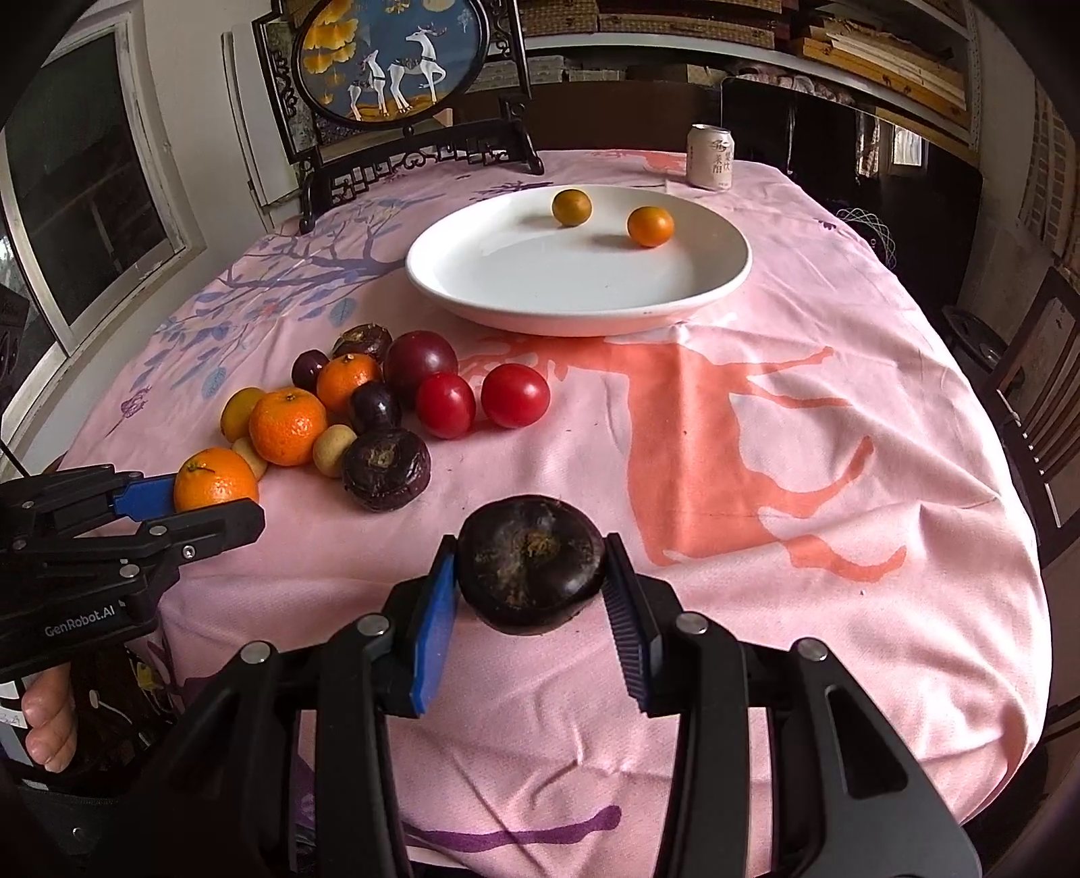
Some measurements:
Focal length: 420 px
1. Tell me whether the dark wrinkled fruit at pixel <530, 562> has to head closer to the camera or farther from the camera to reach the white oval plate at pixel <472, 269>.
farther
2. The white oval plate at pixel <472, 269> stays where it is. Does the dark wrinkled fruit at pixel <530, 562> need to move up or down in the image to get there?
up
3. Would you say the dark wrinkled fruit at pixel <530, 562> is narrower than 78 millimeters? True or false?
true
